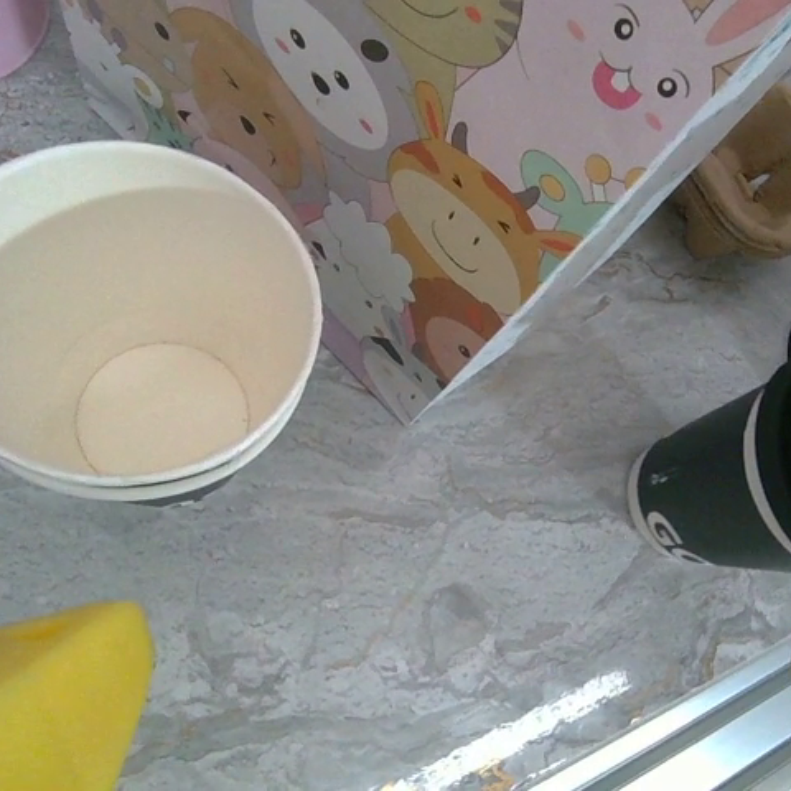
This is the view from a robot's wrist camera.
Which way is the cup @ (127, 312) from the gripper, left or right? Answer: left
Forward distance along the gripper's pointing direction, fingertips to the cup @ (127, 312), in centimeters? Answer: about 14.5 cm
